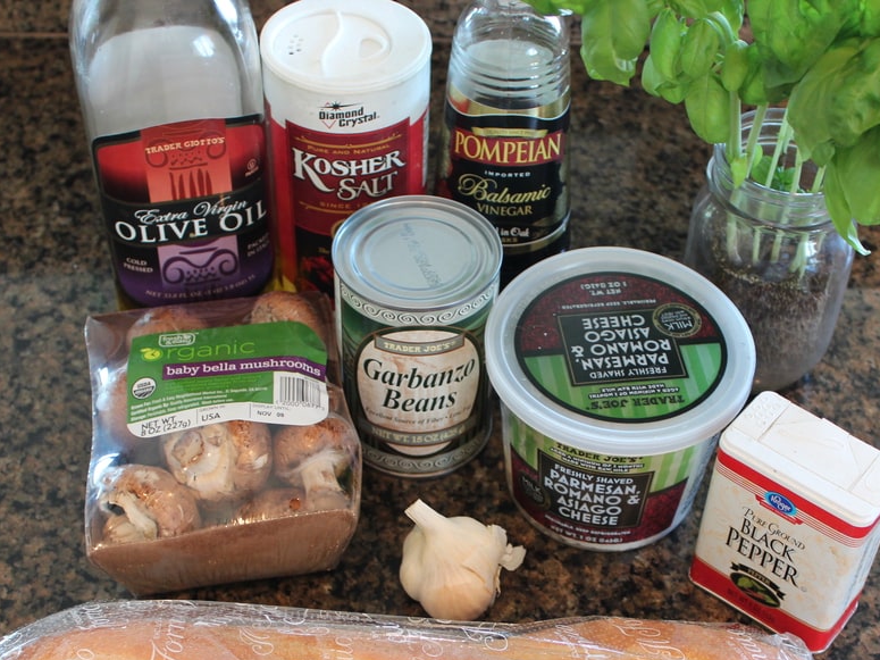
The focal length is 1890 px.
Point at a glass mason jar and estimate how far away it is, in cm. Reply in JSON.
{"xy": [771, 260], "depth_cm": 88.9}
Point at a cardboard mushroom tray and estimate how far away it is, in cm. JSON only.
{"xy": [217, 444], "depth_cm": 82.8}
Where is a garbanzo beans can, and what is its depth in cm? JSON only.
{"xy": [415, 332], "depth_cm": 83.2}
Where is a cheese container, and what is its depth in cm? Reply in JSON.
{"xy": [614, 391], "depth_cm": 83.1}
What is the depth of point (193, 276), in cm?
91.8
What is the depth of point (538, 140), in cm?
87.9
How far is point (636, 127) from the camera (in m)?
1.071
